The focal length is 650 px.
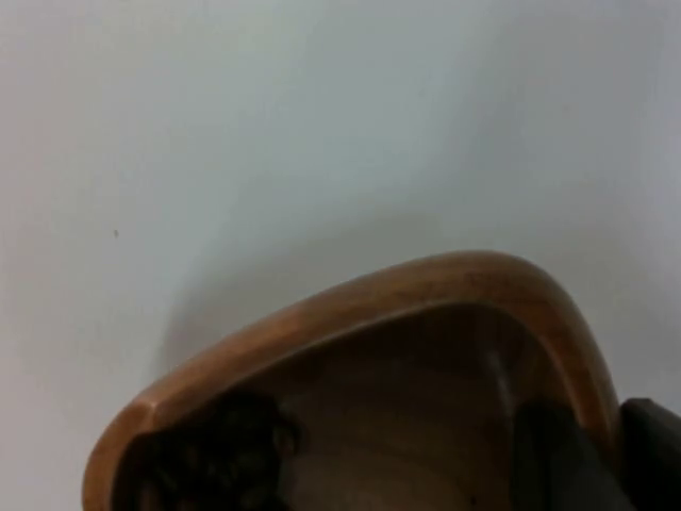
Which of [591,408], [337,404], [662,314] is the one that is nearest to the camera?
[591,408]

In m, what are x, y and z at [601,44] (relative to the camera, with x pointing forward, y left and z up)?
(0.162, -0.065, 0.057)

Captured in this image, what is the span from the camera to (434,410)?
12.9 centimetres

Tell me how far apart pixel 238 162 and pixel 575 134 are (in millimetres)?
84

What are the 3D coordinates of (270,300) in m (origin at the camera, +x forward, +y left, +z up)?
(0.162, 0.017, -0.007)

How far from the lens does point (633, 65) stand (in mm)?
161

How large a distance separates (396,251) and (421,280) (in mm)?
56

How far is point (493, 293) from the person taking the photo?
0.105 metres

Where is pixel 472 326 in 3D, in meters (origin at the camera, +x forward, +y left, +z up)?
(0.118, -0.024, -0.009)

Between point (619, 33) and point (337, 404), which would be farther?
point (619, 33)

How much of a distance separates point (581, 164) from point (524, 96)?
0.072 feet

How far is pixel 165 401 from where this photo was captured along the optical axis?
11.0 cm

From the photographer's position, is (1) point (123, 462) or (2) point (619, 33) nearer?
(1) point (123, 462)

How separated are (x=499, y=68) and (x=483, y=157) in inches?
0.89

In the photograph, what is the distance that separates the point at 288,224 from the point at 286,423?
54 millimetres

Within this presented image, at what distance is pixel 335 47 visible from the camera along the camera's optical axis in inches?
6.52

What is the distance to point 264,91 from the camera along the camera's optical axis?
16.6 cm

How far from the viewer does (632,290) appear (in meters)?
0.157

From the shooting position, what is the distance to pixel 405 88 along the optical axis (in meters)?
0.164

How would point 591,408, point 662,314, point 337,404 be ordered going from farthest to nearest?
1. point 662,314
2. point 337,404
3. point 591,408

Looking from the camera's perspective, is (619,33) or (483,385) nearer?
(483,385)

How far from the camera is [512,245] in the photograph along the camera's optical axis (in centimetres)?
16.0
